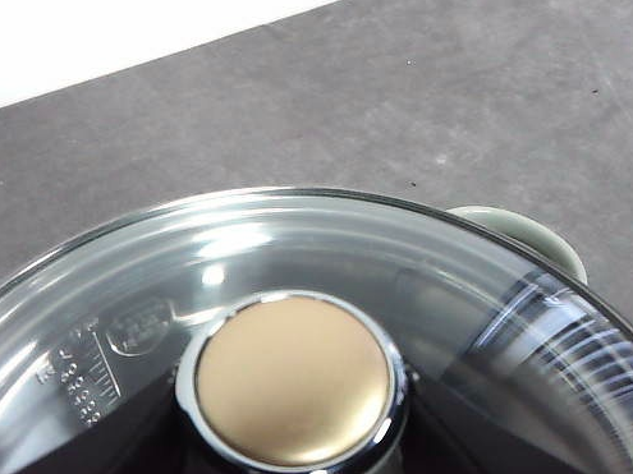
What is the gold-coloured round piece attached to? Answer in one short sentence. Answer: It is attached to the top of a clear glass lid.
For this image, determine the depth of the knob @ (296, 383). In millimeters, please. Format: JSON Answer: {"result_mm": 112}
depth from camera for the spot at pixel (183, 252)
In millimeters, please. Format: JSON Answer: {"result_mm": 232}
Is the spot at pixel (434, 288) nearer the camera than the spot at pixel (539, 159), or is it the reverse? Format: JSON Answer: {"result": "spot at pixel (434, 288)"}
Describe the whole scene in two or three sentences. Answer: A clear glass lid with a metal rim and a gold-topped knob fills the lower part of the view. A pale green curved piece peeks out from behind the lid's right side. Beyond it is a mottled grey surface, with a bright white area in the top left corner.
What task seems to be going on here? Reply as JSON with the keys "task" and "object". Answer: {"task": "possibly handling or lifting a lid by its knob", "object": "glass lid"}
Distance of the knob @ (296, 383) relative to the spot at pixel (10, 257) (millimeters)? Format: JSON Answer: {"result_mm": 355}
